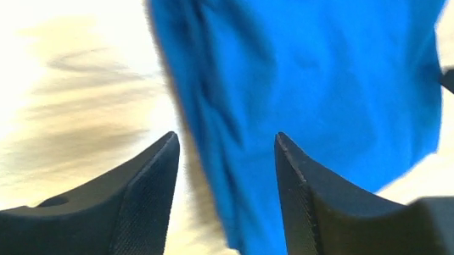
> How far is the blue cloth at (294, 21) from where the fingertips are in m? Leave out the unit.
0.091
